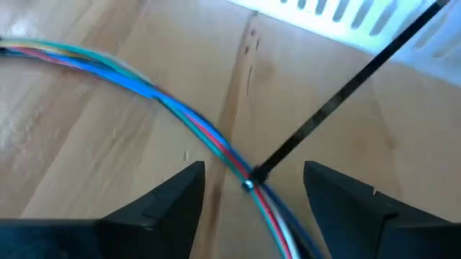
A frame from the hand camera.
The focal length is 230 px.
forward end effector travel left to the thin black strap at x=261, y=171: 0.010 metres.
